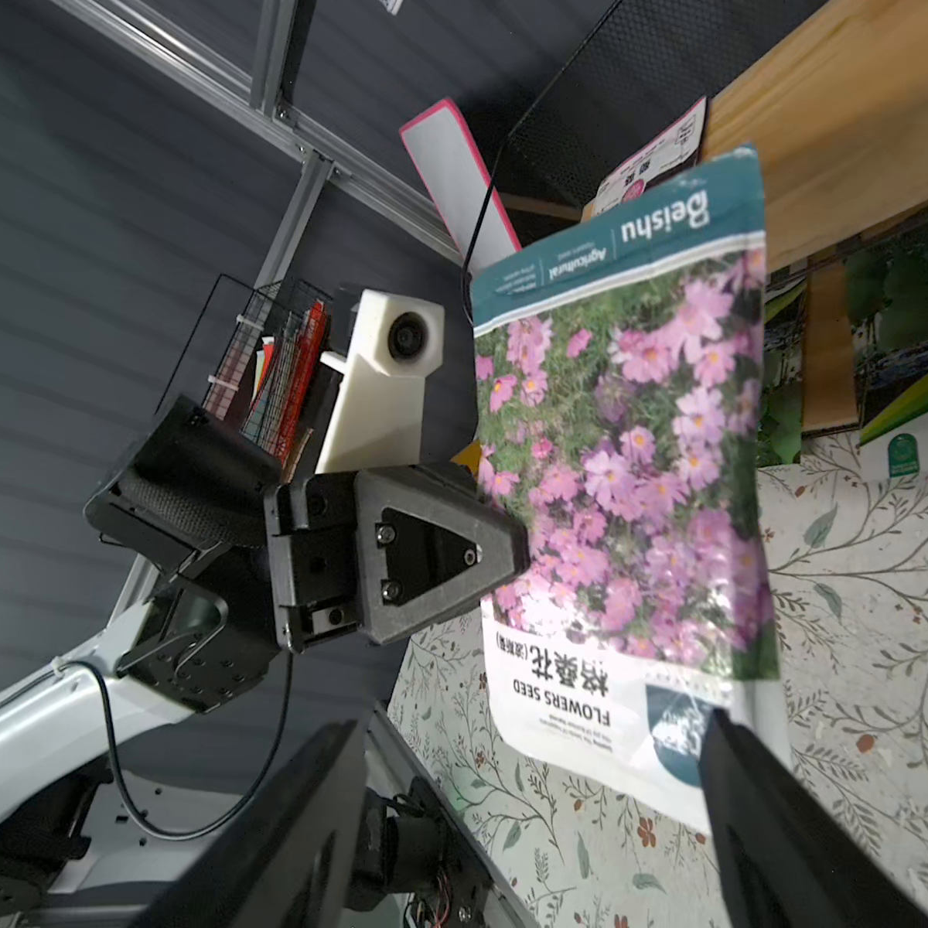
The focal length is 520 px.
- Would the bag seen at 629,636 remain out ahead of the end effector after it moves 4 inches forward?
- No
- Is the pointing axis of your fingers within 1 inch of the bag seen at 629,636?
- No
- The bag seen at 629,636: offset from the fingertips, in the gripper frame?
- 1.0 inches to the right, then 1.0 inches down, then 2.1 inches forward
